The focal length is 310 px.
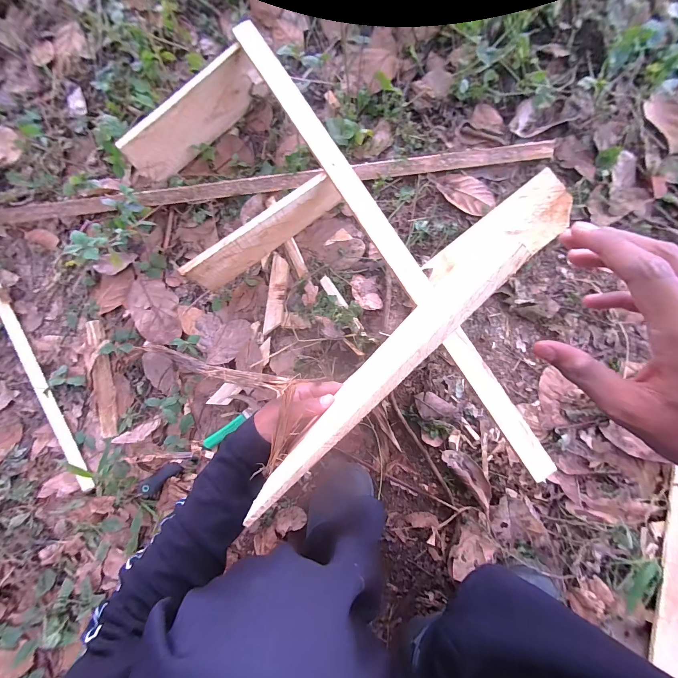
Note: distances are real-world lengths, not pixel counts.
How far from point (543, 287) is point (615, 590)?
48.5 centimetres

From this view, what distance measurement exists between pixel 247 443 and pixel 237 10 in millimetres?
869

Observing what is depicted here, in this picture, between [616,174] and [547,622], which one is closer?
[547,622]

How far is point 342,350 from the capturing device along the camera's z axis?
0.588m

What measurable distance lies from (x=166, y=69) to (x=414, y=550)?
1.052 metres

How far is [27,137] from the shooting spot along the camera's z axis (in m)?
0.676

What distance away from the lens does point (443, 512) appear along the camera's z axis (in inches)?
21.04

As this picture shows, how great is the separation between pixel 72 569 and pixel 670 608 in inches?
38.52

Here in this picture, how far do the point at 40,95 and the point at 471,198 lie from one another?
1.004 meters

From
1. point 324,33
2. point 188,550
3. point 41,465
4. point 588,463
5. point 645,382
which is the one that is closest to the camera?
point 645,382

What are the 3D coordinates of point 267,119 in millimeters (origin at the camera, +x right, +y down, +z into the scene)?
(-151, -465, 653)

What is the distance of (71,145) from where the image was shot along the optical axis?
2.258ft

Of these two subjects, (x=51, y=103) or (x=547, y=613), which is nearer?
(x=547, y=613)

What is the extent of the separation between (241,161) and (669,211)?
80.8 cm

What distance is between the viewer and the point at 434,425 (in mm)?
542

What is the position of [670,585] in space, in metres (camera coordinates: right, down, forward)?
(0.498, 0.370, 0.464)

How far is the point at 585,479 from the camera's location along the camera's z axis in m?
0.512

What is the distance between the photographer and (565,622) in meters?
0.323

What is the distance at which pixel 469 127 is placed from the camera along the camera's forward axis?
0.580m

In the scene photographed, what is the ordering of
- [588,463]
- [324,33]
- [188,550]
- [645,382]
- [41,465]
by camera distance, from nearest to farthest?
[645,382]
[188,550]
[588,463]
[41,465]
[324,33]

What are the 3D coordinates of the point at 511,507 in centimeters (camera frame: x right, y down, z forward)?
(28.8, 28.2, 51.6)

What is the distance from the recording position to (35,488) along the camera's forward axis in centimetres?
58.3

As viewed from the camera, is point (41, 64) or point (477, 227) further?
point (41, 64)
